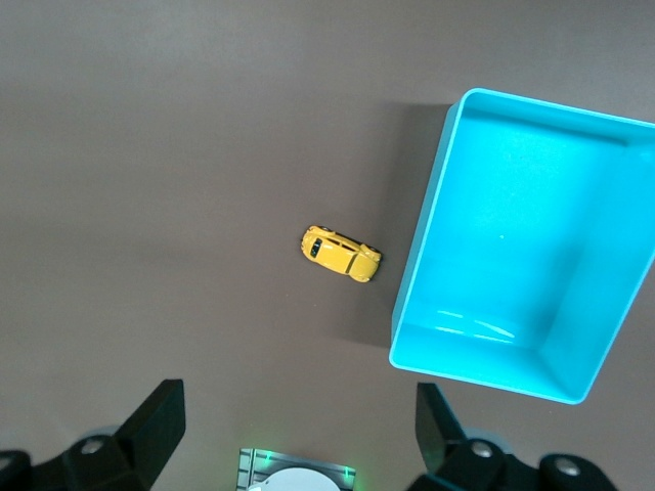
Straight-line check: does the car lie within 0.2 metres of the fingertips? no
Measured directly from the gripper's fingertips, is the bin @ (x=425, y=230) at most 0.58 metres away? yes
